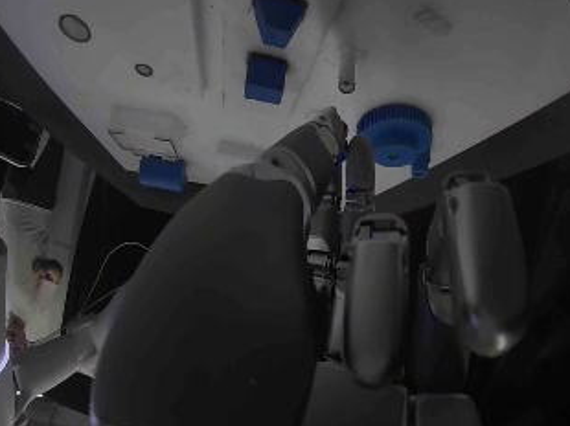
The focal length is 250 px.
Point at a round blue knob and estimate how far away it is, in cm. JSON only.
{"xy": [396, 131], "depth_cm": 16.3}
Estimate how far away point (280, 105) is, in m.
0.167
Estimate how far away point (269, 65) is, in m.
0.125
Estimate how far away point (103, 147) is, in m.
0.308
